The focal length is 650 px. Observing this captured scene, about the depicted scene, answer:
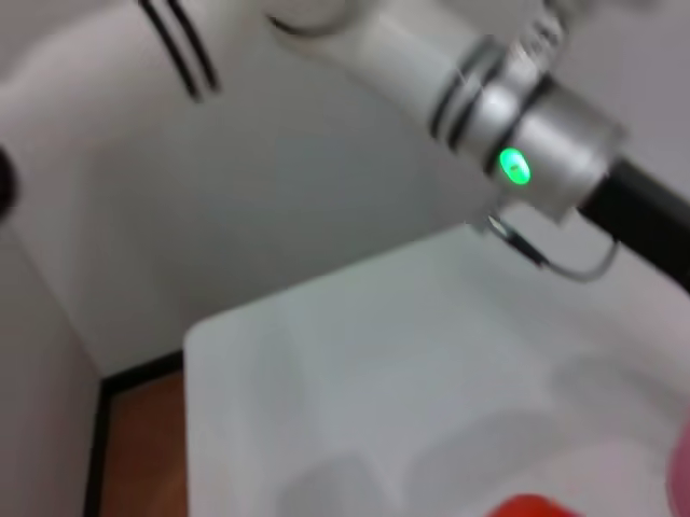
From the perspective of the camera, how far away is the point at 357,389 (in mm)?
644

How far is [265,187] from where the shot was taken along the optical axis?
1.595 m

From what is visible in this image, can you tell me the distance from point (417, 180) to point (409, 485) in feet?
3.693

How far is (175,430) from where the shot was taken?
72.44 inches

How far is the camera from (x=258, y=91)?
1455 millimetres

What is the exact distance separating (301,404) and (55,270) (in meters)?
1.299

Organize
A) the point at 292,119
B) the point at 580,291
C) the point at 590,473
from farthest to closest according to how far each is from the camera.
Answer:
the point at 292,119 > the point at 580,291 > the point at 590,473

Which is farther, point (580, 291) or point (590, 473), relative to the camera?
point (580, 291)

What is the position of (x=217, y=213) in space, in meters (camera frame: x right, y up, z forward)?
(-0.337, 0.116, 1.628)

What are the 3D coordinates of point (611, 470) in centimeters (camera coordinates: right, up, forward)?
(19.7, -16.0, 50.0)

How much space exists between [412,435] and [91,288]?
4.601 feet

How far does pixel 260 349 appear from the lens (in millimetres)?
740

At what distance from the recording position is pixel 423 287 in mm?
761

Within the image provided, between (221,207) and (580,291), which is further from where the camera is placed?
(221,207)

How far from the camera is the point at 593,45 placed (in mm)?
771

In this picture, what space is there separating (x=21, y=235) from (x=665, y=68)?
150.3 centimetres

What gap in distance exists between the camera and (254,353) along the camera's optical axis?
2.418 ft

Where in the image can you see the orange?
(534,504)
